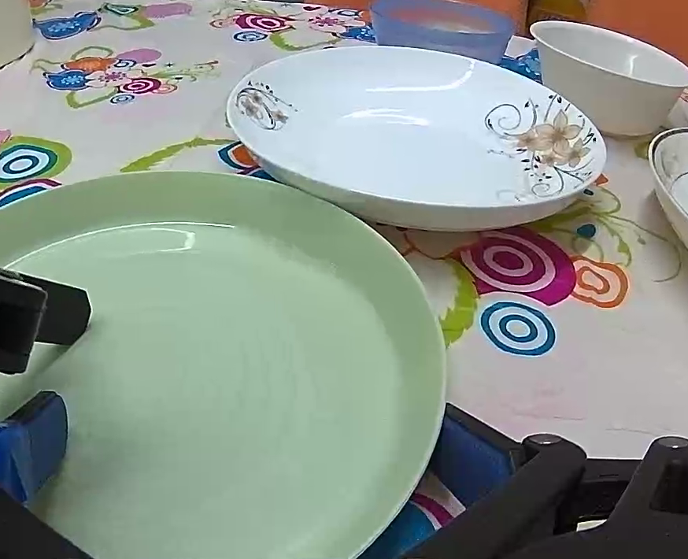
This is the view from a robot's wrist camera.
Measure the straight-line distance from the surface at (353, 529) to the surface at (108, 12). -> Approximately 550 millimeters.
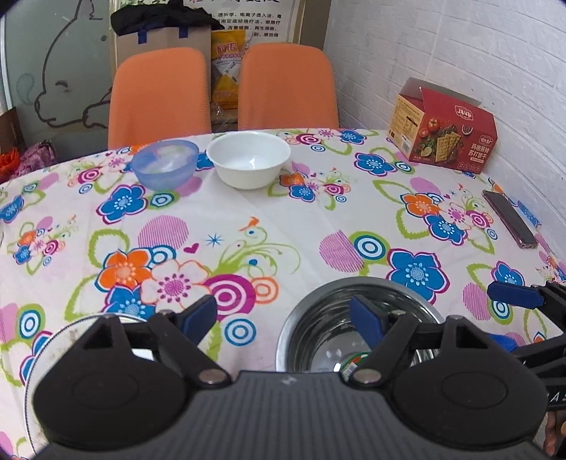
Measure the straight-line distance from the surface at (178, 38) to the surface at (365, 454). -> Approximately 1249 millimeters.
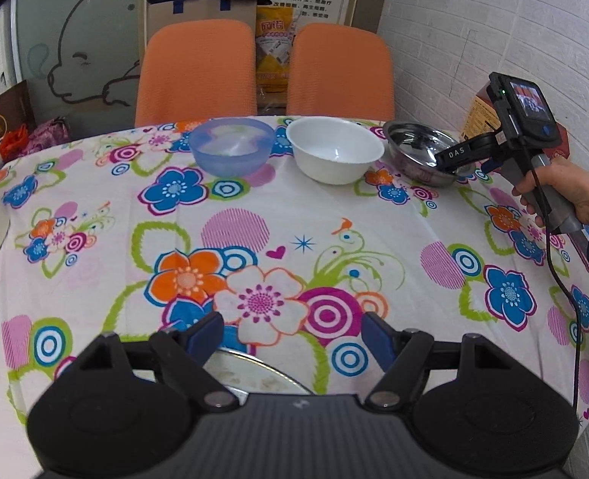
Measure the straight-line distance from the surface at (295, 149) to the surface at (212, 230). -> Approximately 125 millimeters.
